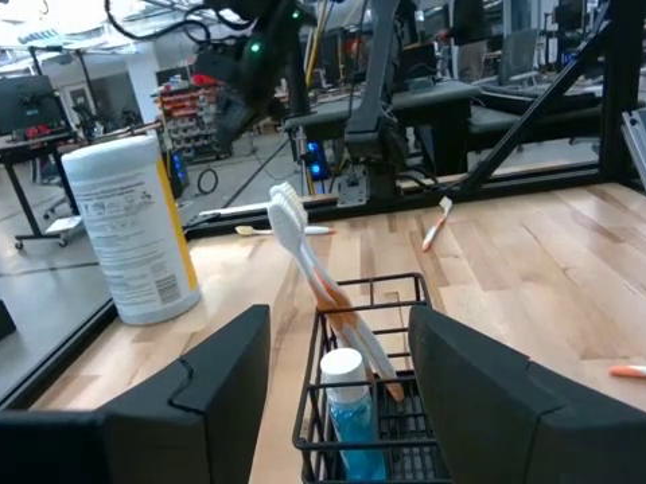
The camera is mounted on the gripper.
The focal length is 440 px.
Of the teal tube at <342, 402> and the spot at pixel <189, 284>, the one farther from the camera is the spot at pixel <189, 284>.
Measured in 3D, the distance from the spot at pixel <369, 31> to the teal tube at <342, 402> is sixty-three centimetres.
Measured from the camera, the spot at pixel <232, 383> is seven centimetres away.
